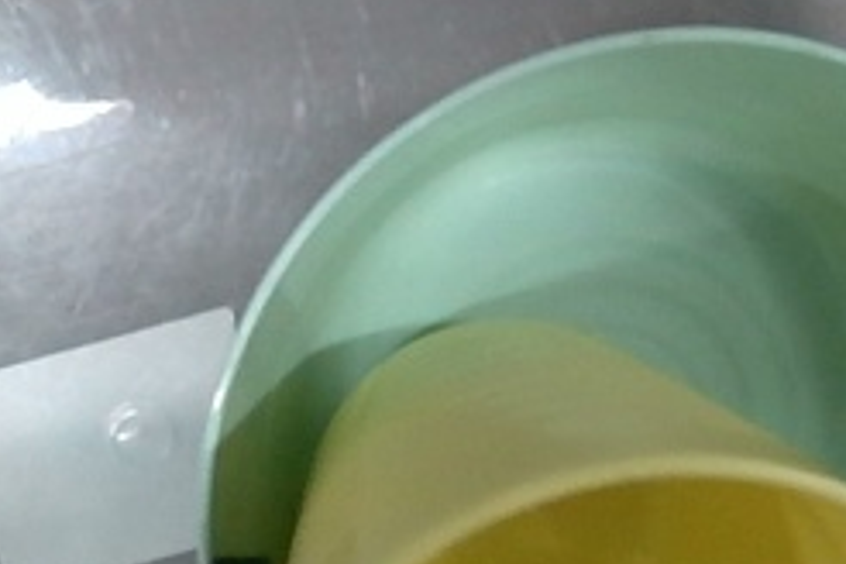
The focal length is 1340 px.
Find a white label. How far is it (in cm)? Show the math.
Location: (87, 455)
Opposite edges: (86, 344), (146, 563)
Span in pixels = √((146 - 86)² + (563 - 344)²) = 227 px
Physical span ≈ 3.6 cm
Distance = focal length × physical span / span in pixels = 1340 × 3.6 / 227 = 21.3 cm
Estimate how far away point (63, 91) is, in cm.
20.1
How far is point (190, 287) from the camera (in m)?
0.205
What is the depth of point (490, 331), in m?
0.194
